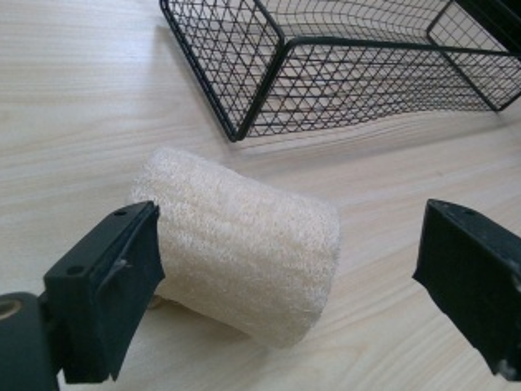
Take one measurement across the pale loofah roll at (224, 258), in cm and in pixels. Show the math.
Real size ≈ 5.4 cm
Edge pixels: (204, 314), (253, 180)
Size in the image = √((253 − 204)² + (314 − 180)²) = 143 px
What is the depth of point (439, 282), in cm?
8.9
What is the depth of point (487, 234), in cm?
7.8
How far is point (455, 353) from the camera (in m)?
0.209
